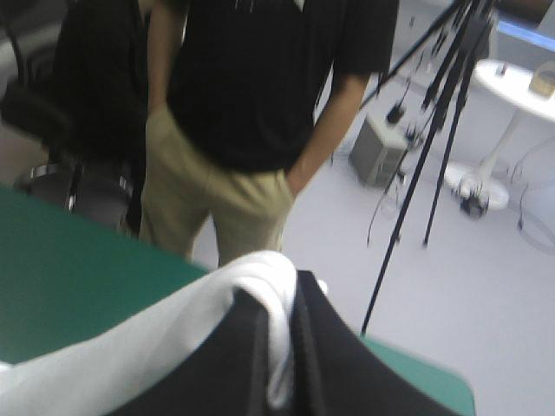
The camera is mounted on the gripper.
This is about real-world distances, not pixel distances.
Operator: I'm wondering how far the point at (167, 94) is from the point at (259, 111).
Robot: I get 28.2 centimetres.
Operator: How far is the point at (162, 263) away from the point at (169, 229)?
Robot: I'd say 44.6 centimetres.
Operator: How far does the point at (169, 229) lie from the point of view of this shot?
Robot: I'd say 122.4 centimetres.
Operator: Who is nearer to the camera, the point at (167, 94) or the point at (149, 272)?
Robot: It's the point at (149, 272).
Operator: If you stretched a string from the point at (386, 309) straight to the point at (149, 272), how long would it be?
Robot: 147.0 centimetres
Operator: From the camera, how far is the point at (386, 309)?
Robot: About 197.4 centimetres from the camera.
